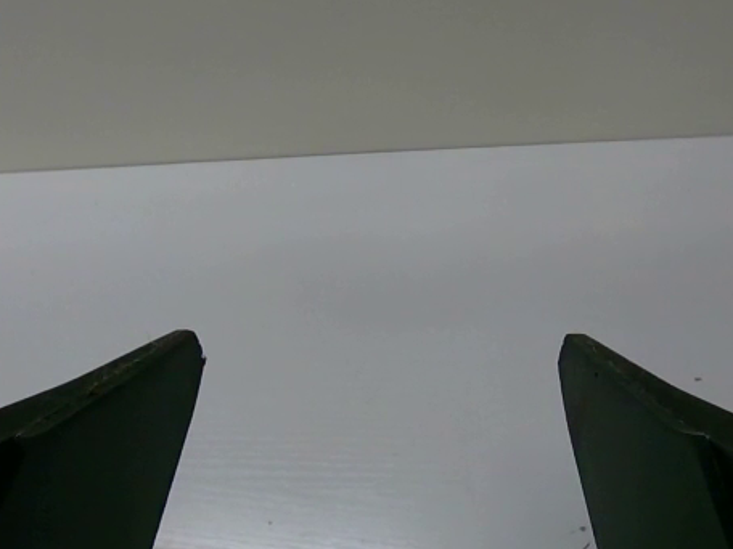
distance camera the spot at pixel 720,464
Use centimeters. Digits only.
7.3

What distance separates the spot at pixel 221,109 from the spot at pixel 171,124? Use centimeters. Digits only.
4.9

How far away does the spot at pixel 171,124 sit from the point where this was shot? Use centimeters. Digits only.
50.3

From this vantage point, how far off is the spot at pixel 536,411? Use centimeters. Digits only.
40.8

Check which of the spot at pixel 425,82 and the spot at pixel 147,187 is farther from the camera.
spot at pixel 147,187

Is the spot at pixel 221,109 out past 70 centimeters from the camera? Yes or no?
no

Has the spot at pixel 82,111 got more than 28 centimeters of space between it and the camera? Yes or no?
yes

